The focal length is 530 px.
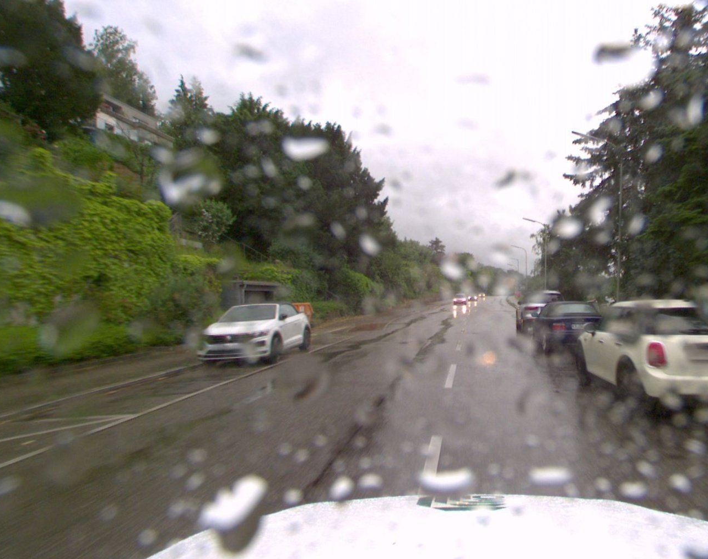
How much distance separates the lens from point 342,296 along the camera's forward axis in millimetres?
36918

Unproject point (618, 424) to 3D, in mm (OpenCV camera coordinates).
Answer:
(3125, 1684, 5788)

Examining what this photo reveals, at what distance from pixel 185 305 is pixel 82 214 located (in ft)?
11.7

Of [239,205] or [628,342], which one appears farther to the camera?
[239,205]

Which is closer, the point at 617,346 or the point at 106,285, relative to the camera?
the point at 617,346

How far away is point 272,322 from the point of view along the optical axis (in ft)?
44.7

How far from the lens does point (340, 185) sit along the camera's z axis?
38932 mm

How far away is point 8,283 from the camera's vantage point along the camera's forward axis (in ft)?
45.2

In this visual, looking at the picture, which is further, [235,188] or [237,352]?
[235,188]

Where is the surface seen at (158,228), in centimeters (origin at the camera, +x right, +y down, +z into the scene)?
(-636, -168, 1988)

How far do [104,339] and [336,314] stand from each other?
20.2 meters

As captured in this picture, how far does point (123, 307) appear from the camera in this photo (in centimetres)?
1485

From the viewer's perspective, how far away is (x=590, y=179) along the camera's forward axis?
28089mm

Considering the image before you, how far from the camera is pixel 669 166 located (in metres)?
18.4

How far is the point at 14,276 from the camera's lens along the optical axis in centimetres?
1408

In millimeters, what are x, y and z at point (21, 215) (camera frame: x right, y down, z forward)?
(-7555, -1454, 14343)

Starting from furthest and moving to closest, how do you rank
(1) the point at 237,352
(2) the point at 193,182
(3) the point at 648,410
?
(2) the point at 193,182 → (1) the point at 237,352 → (3) the point at 648,410

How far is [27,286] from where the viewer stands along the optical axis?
47.4 feet

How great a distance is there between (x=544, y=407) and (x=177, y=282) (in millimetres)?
13651

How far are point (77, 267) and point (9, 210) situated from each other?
2.38 meters

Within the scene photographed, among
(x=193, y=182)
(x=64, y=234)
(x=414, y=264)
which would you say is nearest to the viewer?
(x=64, y=234)

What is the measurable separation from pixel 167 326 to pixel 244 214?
1931 cm

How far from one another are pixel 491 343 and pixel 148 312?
33.7ft
